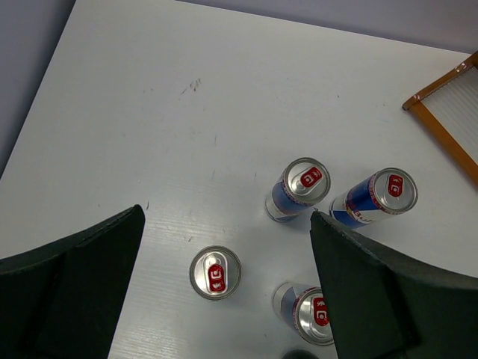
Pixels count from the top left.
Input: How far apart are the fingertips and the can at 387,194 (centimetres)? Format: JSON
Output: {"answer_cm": 23.6}
